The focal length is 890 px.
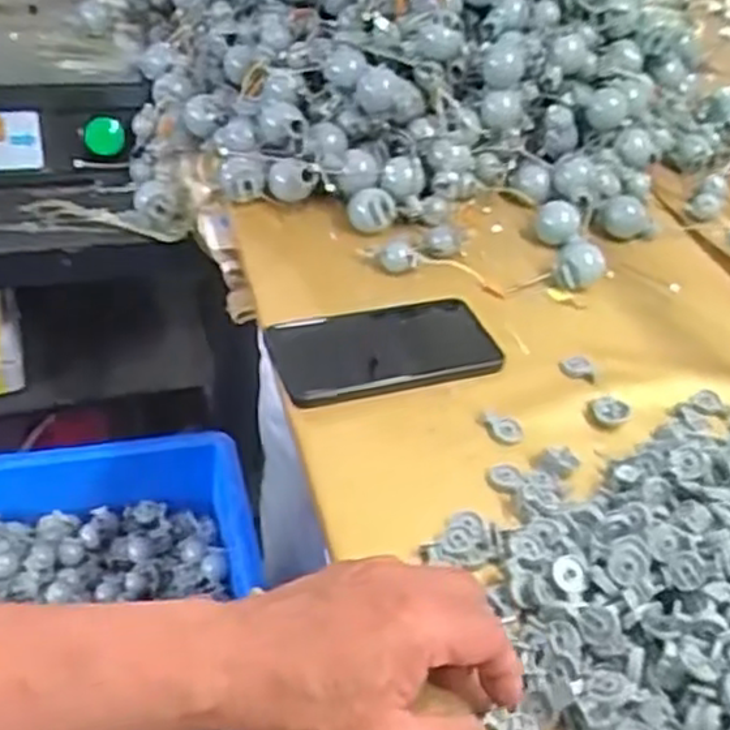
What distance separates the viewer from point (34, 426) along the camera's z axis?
41.28 inches

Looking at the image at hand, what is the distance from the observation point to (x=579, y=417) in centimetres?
58.3

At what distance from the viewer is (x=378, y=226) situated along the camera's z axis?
72.4 centimetres

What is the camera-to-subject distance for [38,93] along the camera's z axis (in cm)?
82.4

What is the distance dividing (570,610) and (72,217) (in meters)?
0.58

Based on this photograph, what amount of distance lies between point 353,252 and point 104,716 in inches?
16.81

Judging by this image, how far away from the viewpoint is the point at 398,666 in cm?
37.1

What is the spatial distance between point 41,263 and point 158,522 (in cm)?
25.9

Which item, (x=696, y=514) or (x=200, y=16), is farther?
(x=200, y=16)

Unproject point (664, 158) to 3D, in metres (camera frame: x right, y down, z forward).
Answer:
(0.284, -0.196, 0.839)

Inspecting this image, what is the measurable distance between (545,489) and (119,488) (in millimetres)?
445

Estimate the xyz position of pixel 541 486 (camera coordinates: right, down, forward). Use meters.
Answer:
(0.105, 0.073, 0.531)

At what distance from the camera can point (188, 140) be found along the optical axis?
0.80 metres

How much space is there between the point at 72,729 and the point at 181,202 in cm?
52.0

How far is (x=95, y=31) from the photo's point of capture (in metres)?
0.89

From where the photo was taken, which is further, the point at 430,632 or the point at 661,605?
the point at 661,605

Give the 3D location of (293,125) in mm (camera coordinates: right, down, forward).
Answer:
(-58, -194, 722)

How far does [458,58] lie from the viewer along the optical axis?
739 mm

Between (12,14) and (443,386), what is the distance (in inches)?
25.38

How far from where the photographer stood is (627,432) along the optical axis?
57.8 cm

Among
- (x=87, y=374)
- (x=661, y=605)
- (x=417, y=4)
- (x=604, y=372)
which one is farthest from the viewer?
(x=87, y=374)

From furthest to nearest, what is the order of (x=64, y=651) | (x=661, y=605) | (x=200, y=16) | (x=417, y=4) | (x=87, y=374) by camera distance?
1. (x=87, y=374)
2. (x=200, y=16)
3. (x=417, y=4)
4. (x=661, y=605)
5. (x=64, y=651)

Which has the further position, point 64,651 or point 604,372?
point 604,372
